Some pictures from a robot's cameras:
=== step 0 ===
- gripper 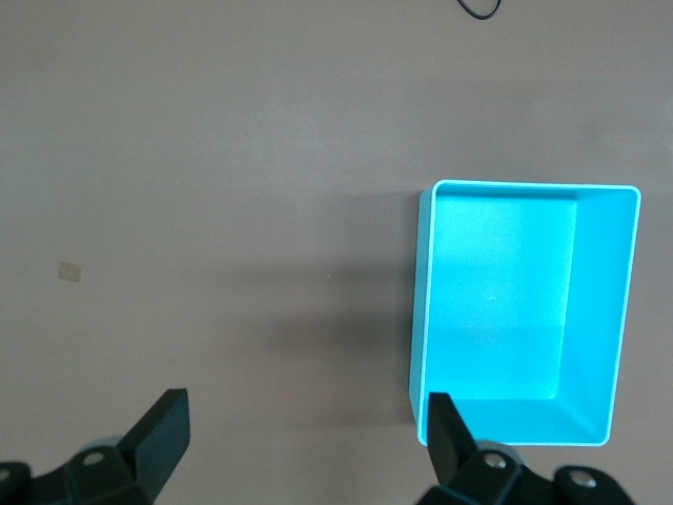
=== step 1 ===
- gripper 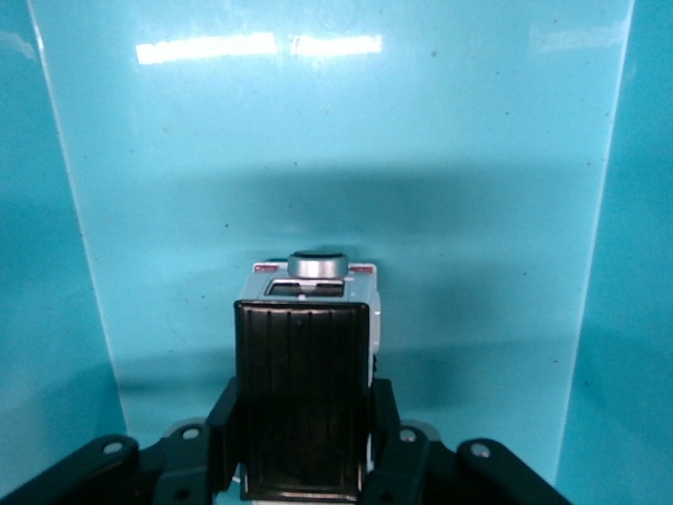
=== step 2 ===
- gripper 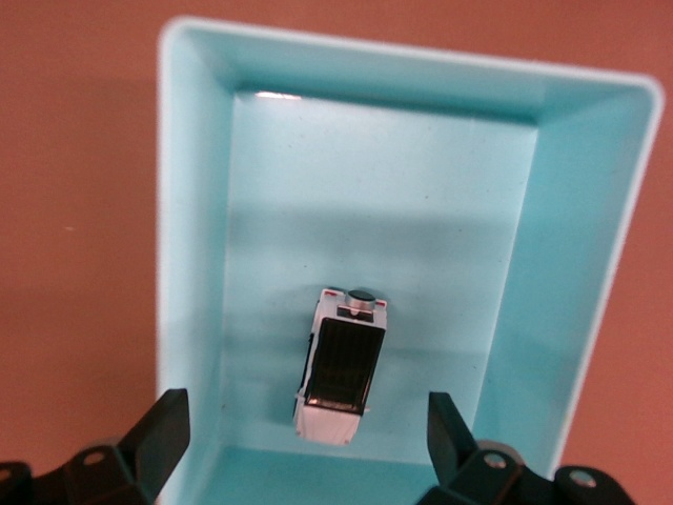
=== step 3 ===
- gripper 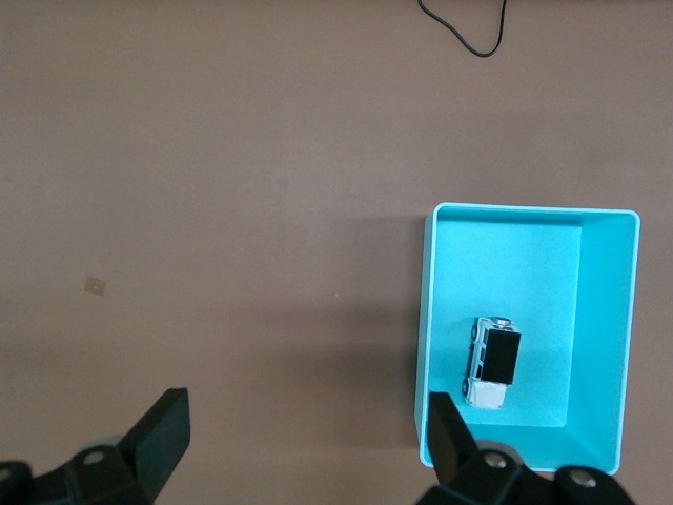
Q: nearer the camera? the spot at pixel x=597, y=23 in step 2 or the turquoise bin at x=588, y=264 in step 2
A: turquoise bin at x=588, y=264 in step 2
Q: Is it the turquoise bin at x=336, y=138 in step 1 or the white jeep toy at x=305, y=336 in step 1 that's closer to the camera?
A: white jeep toy
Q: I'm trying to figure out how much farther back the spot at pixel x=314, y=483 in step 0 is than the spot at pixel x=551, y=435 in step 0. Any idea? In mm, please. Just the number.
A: 90
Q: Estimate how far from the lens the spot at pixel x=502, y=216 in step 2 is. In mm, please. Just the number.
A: 307
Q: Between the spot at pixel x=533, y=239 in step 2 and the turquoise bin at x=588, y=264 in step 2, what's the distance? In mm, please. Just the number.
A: 60
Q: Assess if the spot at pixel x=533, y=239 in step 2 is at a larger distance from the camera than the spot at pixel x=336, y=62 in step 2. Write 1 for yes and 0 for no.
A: 1
